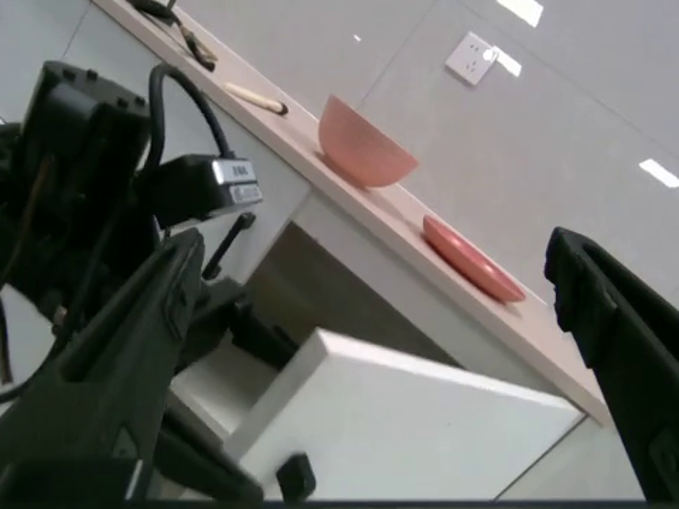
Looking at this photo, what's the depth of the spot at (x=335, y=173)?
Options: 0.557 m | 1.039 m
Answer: 0.557 m
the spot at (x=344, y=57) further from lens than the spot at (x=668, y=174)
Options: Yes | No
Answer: Yes
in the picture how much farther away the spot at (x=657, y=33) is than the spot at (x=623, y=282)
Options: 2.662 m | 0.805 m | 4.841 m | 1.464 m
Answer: 0.805 m
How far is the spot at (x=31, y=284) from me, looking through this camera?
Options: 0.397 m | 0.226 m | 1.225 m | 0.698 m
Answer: 0.226 m
